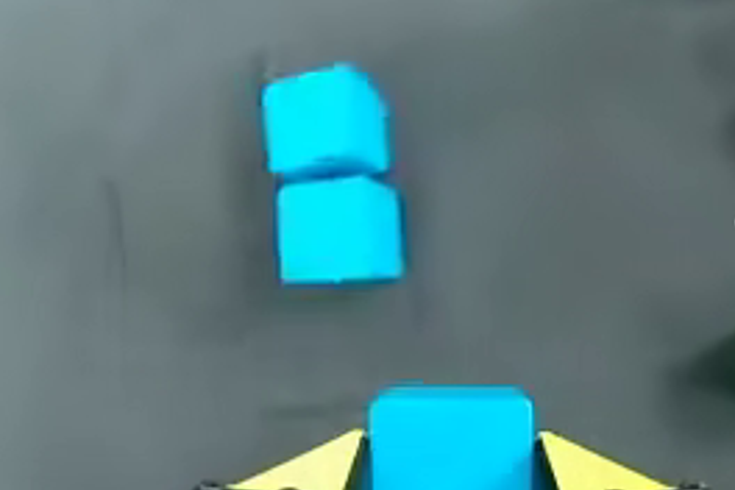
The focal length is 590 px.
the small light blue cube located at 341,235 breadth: 38 millimetres
